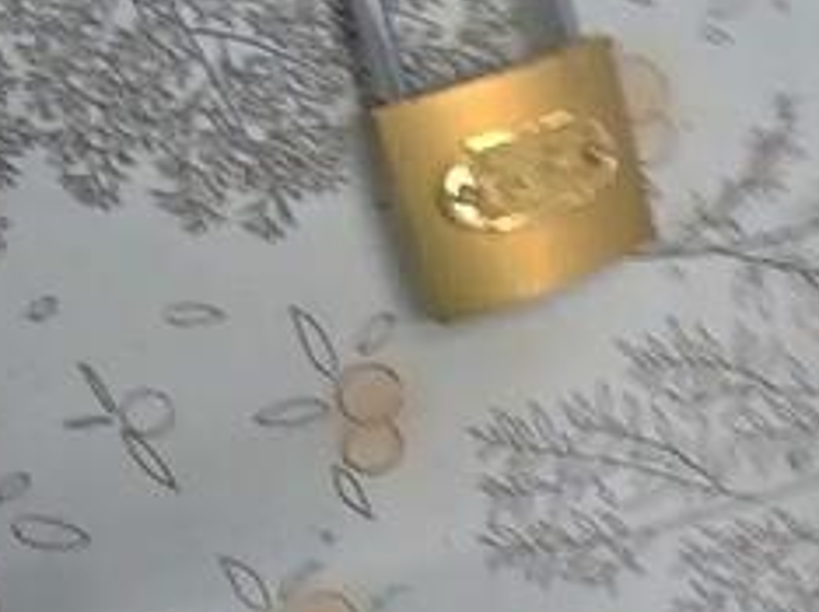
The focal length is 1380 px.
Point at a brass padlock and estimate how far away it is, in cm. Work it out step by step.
Position in the image: (519, 190)
Opposite edges: (373, 113), (612, 56)
Size in pixels = √((612 − 373)² + (113 − 56)²) = 246 px
Physical size ≈ 3.5 cm
Distance from the camera = focal length × physical size / size in pixels = 1380 × 3.5 / 246 = 19.6 cm
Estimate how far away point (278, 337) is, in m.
0.193
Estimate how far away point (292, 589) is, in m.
0.204
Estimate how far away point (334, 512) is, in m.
0.204
